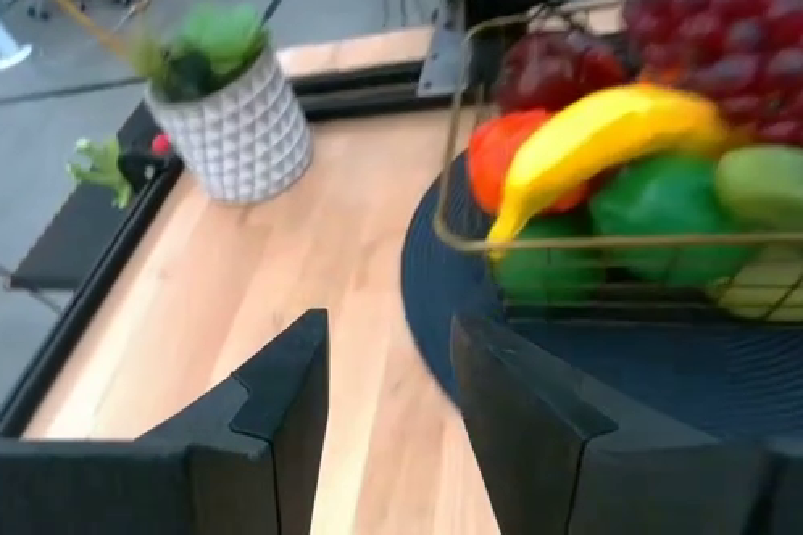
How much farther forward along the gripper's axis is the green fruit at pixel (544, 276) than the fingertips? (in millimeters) 179 mm
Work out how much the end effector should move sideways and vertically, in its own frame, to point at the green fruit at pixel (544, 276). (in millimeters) 104 mm right and 60 mm down
